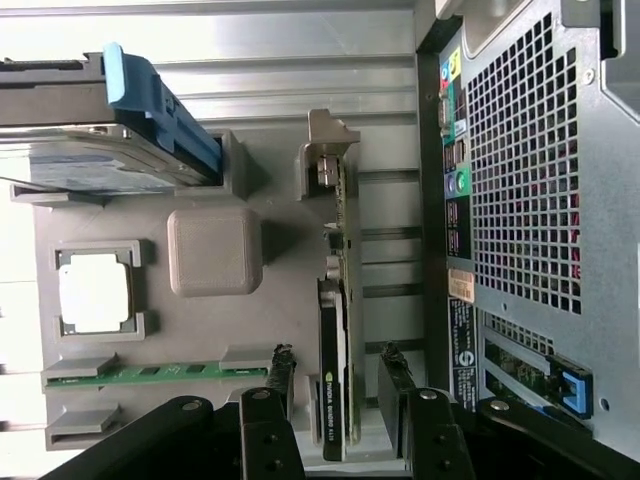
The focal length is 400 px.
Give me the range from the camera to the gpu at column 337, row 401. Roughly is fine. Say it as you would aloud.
One hundred ninety-six millimetres.

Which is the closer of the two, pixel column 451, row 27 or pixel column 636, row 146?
Pixel column 636, row 146.

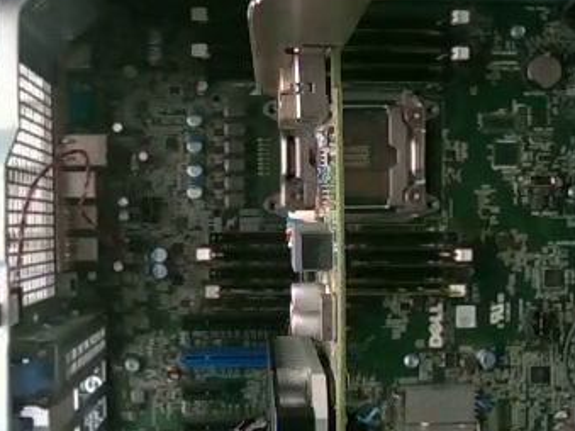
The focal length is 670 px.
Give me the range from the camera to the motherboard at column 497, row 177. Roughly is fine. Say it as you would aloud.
Four hundred millimetres.

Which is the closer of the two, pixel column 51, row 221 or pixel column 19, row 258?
Pixel column 19, row 258.

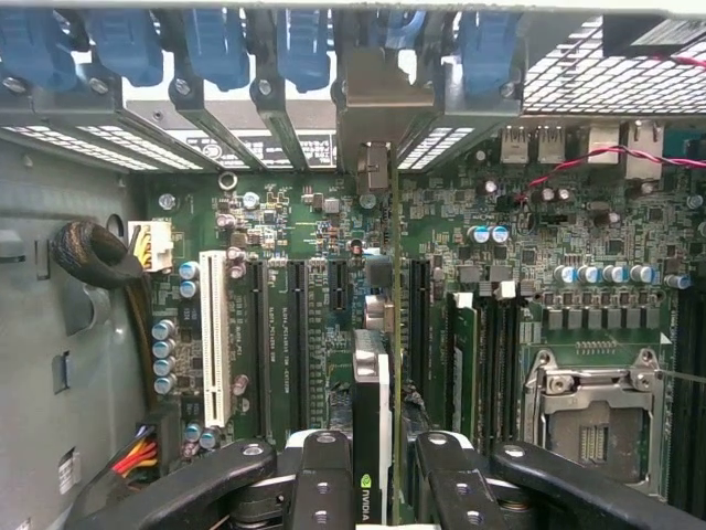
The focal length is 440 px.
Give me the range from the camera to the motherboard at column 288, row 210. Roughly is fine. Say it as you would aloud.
Two hundred eighteen millimetres.

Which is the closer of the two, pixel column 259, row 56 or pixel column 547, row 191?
Pixel column 259, row 56.

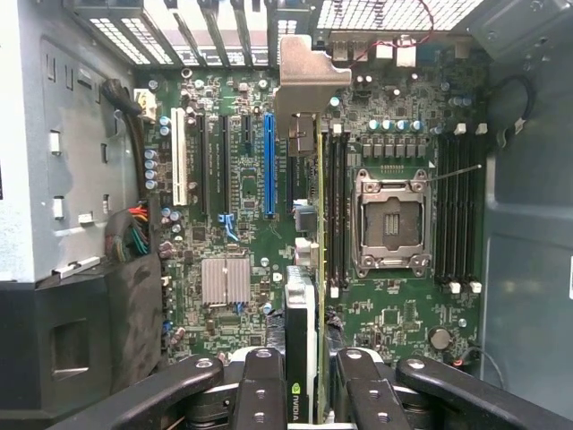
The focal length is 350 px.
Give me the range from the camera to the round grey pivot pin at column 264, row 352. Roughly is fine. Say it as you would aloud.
One hundred ten millimetres.

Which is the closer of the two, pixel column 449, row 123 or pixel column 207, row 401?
Pixel column 207, row 401.

